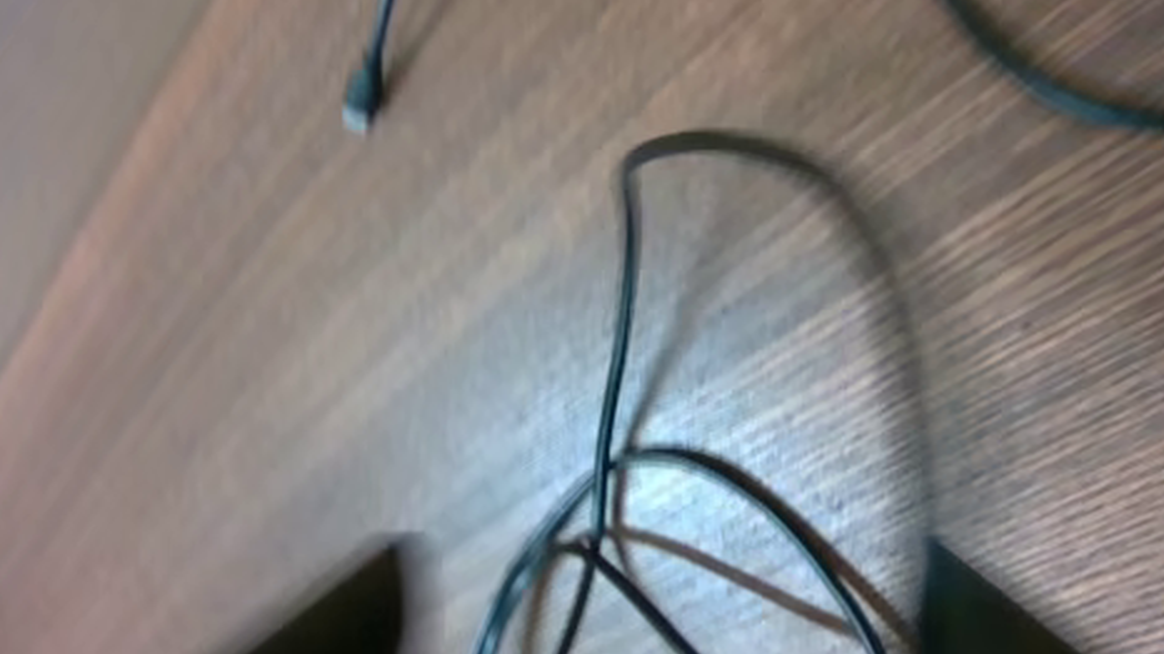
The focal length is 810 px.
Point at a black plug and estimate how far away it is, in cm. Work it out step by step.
Position in the image: (363, 96)
Edge pixels: (354, 133), (373, 58)
Size in pixels = √((373 − 354)² + (133 − 58)²) = 77 px
True size ≈ 2.5 cm
Depth = focal length × true size / size in pixels = 810 × 2.5 / 77 = 26.3 cm
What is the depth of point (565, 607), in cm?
22.3
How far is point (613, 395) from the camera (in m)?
0.21
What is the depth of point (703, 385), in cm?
19.6
